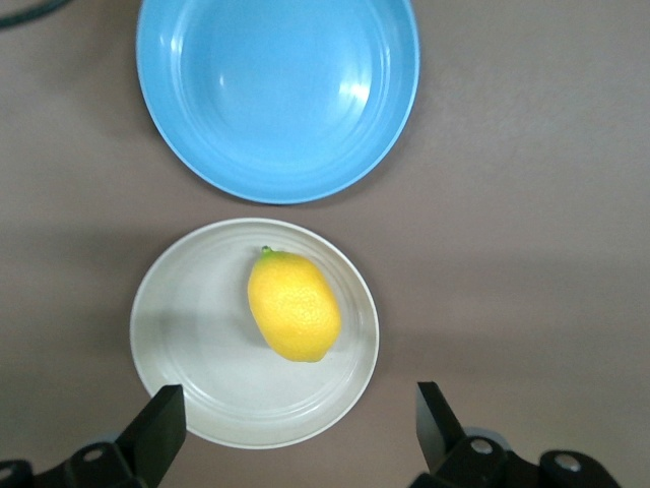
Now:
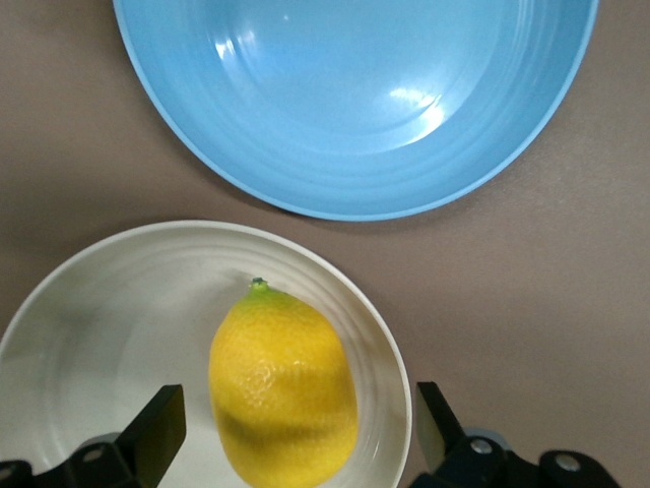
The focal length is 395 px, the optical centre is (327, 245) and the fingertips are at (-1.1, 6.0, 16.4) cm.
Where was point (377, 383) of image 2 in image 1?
[354, 298]
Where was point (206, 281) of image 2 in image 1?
[236, 257]
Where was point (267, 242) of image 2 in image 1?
[267, 224]
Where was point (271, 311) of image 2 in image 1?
[275, 261]
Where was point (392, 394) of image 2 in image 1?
[362, 302]
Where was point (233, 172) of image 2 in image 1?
[235, 189]
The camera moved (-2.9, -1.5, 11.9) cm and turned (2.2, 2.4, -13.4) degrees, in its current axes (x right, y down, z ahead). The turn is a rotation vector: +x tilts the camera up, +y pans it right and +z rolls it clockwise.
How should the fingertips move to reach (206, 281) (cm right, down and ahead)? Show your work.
Match in image 1: (236, 257)
Lens distortion: small
With the camera's turn undone = (236, 257) rotated by (-2.2, -2.4, 13.4) degrees = (216, 249)
Shift in y = 249 - 281 = -32 px
Pixels from centre = 249 - 245 = 4 px
Depth = (focal length * move down - pixels from centre * move ahead) / shift = (395 * (-1.5) - 4 * 11.9) / (-32) = (-592.5 - 47.6) / (-32) = -640.1 / (-32) = 20.0 cm
Right of the camera = (x - centre x) * depth / focal length = (206 - 327) * 20.0 / 395 = -6.1 cm
Down from the camera = (y - centre y) * depth / focal length = (281 - 245) * 20.0 / 395 = 1.8 cm
From the fingertips = (right, down, depth) - fingertips = (-6.1, 1.8, 20.0) - (-1.1, 6.0, 16.4) = (-5.0, -4.2, 3.6) cm
Between the fingers? no
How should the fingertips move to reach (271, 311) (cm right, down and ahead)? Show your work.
Match in image 1: (275, 261)
Lens distortion: small
With the camera's turn undone = (275, 261) rotated by (-2.2, -2.4, 13.4) degrees = (254, 262)
Shift in y = 262 - 311 = -49 px
Pixels from centre = 262 - 245 = 17 px
Depth = (focal length * move down - pixels from centre * move ahead) / shift = (395 * (-1.5) - 17 * 11.9) / (-49) = (-592.5 - 202.3) / (-49) = -794.8 / (-49) = 16.2 cm
Right of the camera = (x - centre x) * depth / focal length = (271 - 327) * 16.2 / 395 = -2.3 cm
Down from the camera = (y - centre y) * depth / focal length = (311 - 245) * 16.2 / 395 = 2.7 cm
From the fingertips = (right, down, depth) - fingertips = (-2.3, 2.7, 16.2) - (-1.1, 6.0, 16.4) = (-1.2, -3.3, -0.2) cm
Between the fingers? no
